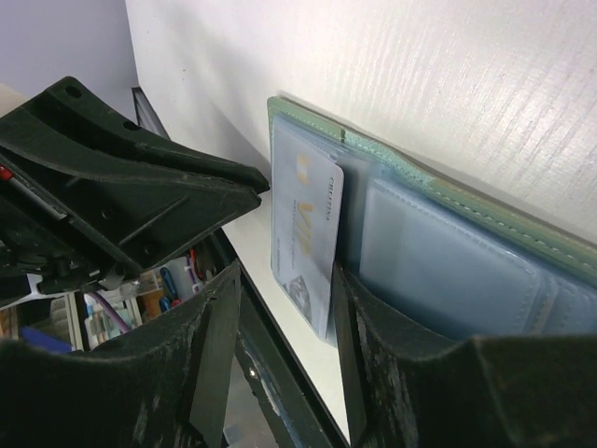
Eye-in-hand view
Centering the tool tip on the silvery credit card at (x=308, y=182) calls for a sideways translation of 9 mm right.
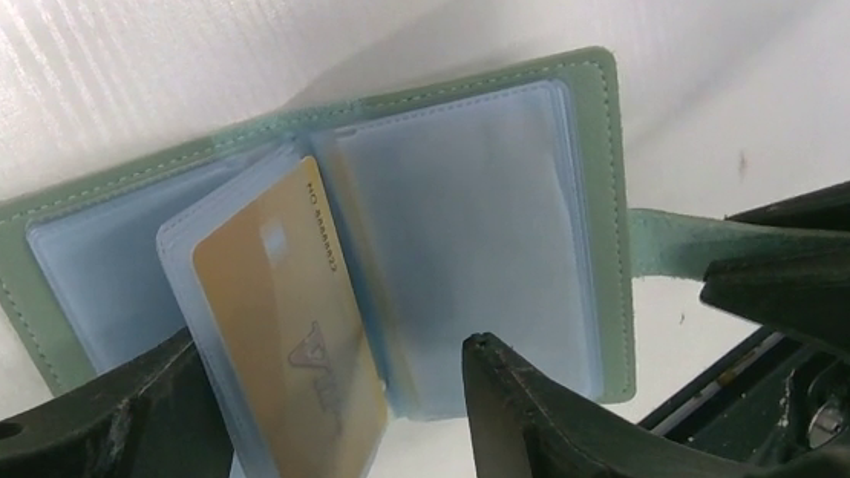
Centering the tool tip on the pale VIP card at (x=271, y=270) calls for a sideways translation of 18 mm left.
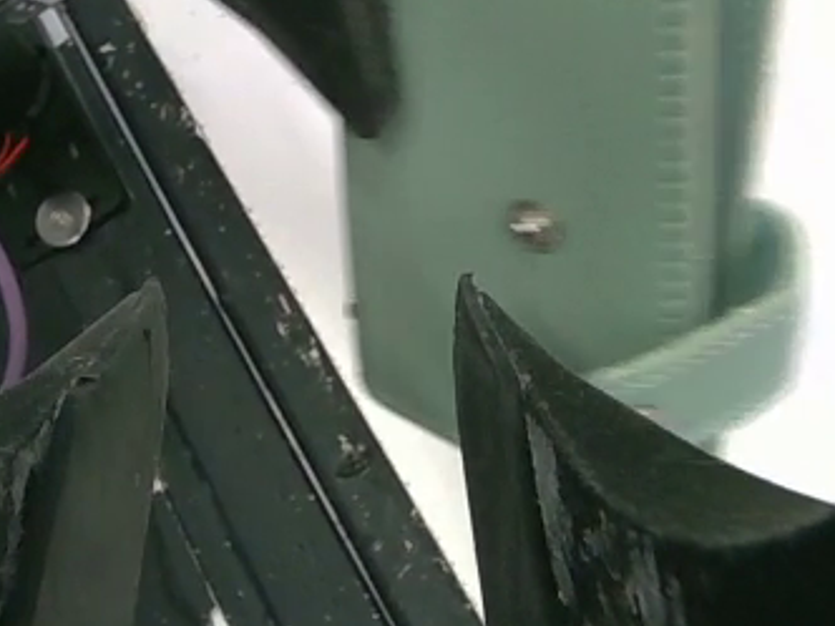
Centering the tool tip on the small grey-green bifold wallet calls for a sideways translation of 36 mm right.
